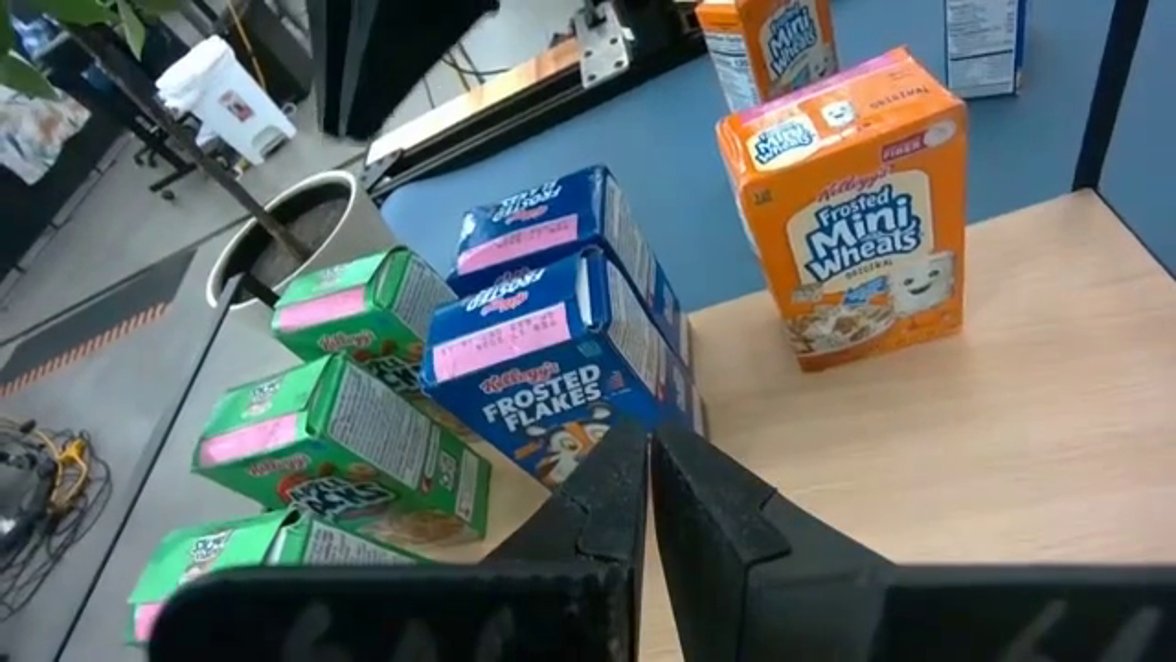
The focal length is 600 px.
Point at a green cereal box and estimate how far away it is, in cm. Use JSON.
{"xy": [316, 444], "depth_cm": 23.1}
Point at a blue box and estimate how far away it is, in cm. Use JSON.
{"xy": [565, 217], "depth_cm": 23.2}
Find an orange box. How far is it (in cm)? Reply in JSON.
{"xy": [842, 155], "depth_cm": 19.1}
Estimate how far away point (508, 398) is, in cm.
21.9
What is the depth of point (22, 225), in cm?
437.5
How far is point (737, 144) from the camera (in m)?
0.212
